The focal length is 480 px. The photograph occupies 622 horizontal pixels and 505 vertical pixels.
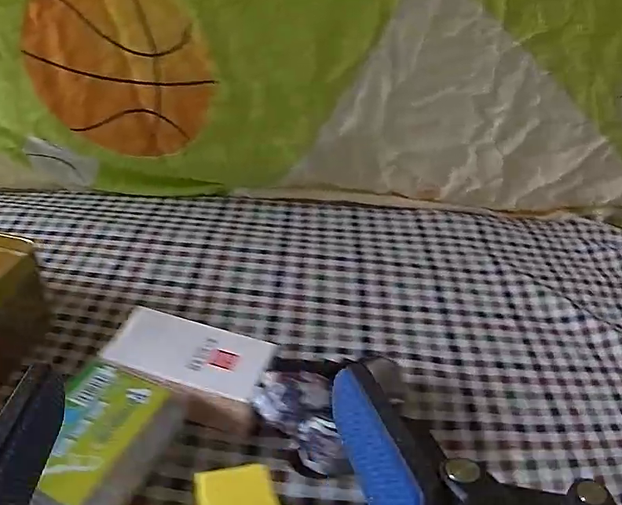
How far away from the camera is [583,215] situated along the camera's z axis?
43.4cm

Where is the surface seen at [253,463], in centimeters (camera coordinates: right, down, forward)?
(-2.2, 9.2, 19.6)

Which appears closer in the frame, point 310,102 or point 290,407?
point 290,407

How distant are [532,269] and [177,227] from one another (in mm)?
285

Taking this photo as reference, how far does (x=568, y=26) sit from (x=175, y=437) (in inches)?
16.87

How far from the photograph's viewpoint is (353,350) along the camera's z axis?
0.27 m

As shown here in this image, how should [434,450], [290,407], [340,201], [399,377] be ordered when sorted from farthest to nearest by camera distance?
[340,201] → [399,377] → [290,407] → [434,450]

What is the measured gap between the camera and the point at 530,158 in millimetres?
403

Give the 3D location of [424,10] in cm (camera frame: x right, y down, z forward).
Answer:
(9.7, -18.3, 33.4)

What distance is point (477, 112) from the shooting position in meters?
0.38

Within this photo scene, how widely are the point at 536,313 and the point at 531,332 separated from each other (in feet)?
0.08

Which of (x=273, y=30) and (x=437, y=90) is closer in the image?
(x=273, y=30)

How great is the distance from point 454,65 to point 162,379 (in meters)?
0.32

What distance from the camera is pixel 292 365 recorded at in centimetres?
19.4

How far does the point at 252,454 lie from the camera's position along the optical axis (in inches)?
7.86

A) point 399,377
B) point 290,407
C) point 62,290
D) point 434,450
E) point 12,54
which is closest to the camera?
point 434,450

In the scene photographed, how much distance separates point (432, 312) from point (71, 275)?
0.24m

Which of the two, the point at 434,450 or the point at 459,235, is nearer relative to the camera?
the point at 434,450

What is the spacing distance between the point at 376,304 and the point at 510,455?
133mm

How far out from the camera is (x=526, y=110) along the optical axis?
381 millimetres

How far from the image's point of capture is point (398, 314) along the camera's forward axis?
30.1 centimetres

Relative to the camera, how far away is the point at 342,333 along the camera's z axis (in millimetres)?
280

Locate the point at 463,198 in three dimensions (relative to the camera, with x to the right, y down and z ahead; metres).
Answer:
(0.140, -0.047, 0.420)
